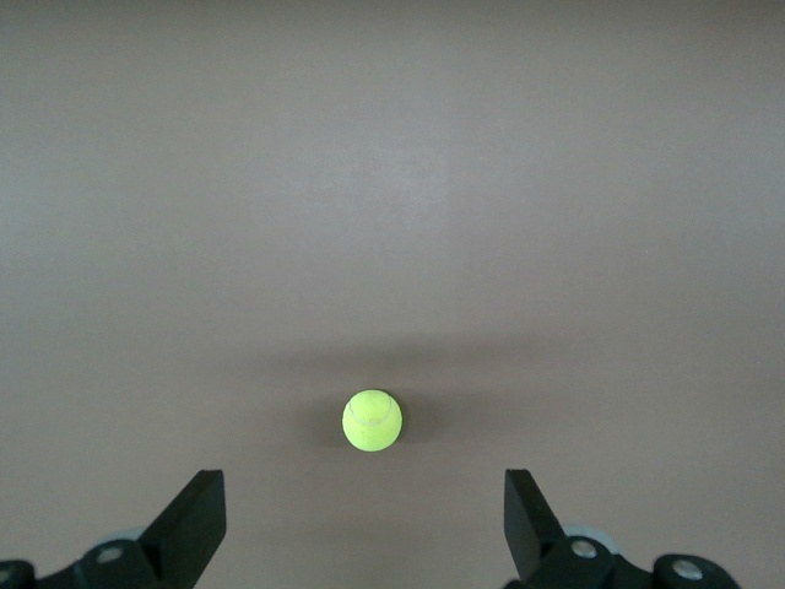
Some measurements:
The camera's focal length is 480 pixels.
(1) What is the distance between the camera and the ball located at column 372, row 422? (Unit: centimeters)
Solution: 49.5 cm
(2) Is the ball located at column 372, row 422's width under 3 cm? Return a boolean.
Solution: false
